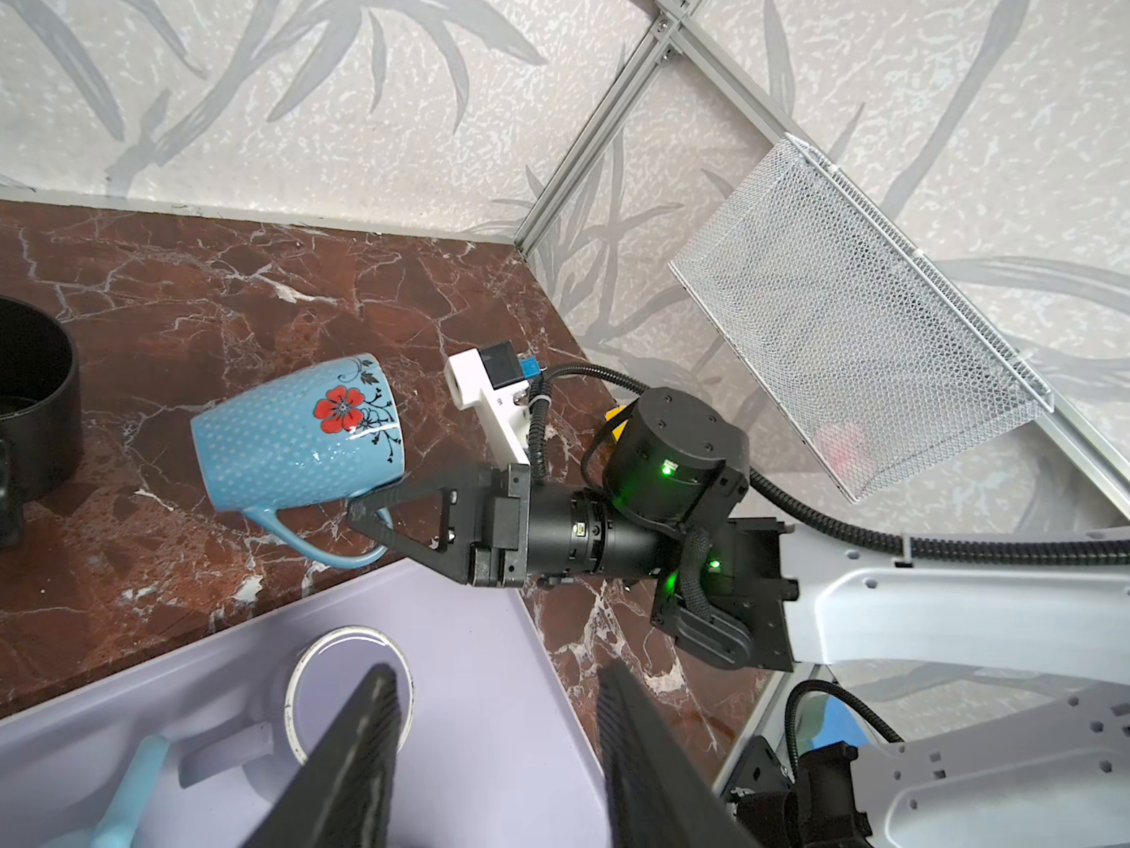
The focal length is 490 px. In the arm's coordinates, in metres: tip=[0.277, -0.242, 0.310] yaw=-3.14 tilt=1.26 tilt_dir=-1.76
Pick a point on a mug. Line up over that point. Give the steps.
Mug: at (300, 435)
Going straight down, the gripper lands at: (231, 826)
Error right in the picture ≈ -0.040 m (as if seen from straight overhead; perspective puts the point's pixel right of the landing spot)
Error up in the picture ≈ 0.143 m
Picture right, in the arm's axes = (cos(yaw), sin(yaw)) = (cos(-3.14), sin(-3.14)) = (-1.000, -0.002)
Picture up, in the arm's axes = (-sin(yaw), cos(yaw)) = (0.002, -1.000)
Move = error right × picture right + error up × picture up = -0.040 × (-1.000, -0.002) + 0.143 × (0.002, -1.000) = (0.040, -0.143) m
Goal = tip + move = (0.277, -0.242) + (0.040, -0.143) = (0.317, -0.385) m
Distance to move = √(0.040² + (-0.143)²) = 0.148 m
Lined up before the move (within 0.02 m)? 0.148 ≥ 0.02, so no
